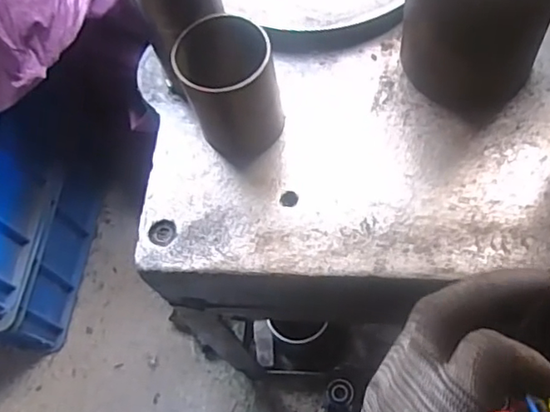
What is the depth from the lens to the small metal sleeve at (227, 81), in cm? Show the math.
Edge pixels: (199, 20), (265, 152)
Actual size across the line of sight ≈ 11.4 cm
Size in pixels = √((265 - 199)² + (152 - 20)²) = 148 px
Focal length ≈ 560 px
Distance from the camera = focal length × actual size / size in pixels = 560 × 11.4 / 148 = 43.1 cm
